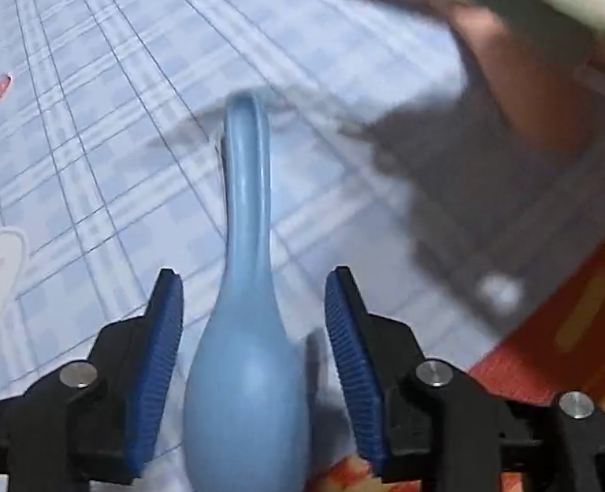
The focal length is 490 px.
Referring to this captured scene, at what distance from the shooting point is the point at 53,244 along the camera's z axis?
0.601ft

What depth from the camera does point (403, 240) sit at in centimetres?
15.7

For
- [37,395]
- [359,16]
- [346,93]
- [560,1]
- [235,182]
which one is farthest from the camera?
[359,16]

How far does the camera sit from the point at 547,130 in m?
0.155

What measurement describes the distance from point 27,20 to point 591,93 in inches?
13.83

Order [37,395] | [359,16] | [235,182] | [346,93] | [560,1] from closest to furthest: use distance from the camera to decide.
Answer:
[37,395]
[560,1]
[235,182]
[346,93]
[359,16]

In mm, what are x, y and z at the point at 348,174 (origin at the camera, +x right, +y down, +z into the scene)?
(17, -25, 172)

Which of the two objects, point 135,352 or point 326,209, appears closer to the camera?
point 135,352

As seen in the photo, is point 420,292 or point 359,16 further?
point 359,16

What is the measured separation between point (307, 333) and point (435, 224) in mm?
54

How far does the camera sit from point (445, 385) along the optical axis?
0.077 metres

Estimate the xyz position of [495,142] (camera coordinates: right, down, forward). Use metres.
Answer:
(0.071, -0.035, 0.165)

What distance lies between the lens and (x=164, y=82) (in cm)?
21.4

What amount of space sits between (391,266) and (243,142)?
0.228ft

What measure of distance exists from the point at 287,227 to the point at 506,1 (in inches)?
4.08

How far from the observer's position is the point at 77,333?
0.535 ft

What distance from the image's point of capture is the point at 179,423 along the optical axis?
14.4cm

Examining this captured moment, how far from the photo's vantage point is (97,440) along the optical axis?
67mm

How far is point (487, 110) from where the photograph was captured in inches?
6.77

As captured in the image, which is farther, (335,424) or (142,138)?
(142,138)

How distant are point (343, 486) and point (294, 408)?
0.030 m

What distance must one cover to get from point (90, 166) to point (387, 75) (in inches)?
5.31

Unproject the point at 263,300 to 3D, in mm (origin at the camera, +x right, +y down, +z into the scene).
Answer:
(-11, 16, 142)
